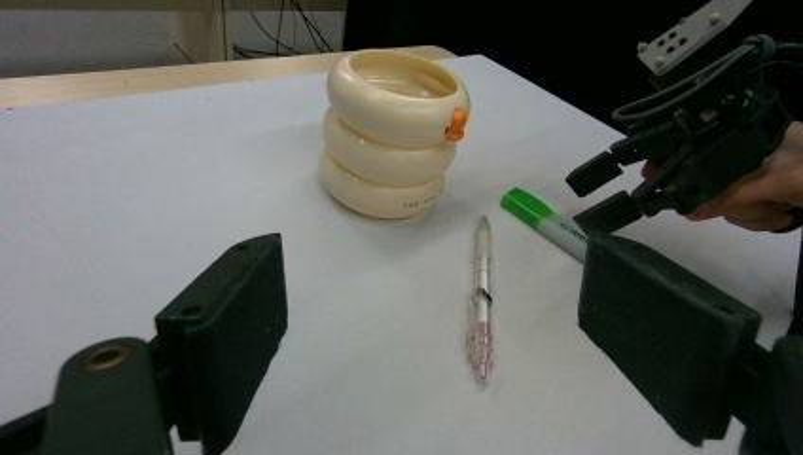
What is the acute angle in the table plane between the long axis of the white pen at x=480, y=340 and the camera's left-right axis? 80 degrees
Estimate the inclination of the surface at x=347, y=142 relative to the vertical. 12 degrees
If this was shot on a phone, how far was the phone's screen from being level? 50 degrees
